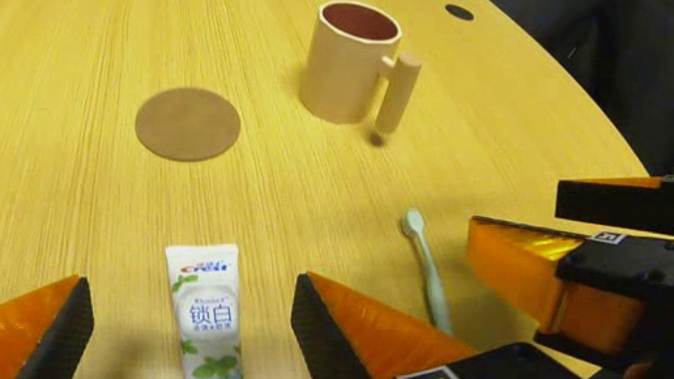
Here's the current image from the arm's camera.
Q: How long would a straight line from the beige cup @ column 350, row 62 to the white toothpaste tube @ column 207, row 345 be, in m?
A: 0.251 m
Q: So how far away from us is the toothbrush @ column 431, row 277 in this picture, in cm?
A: 29.0 cm
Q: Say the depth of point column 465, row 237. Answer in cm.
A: 32.9 cm
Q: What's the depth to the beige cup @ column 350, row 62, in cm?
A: 31.8 cm
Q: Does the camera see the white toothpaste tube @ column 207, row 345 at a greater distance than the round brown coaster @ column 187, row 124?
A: No
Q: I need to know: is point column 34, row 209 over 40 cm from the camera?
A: No
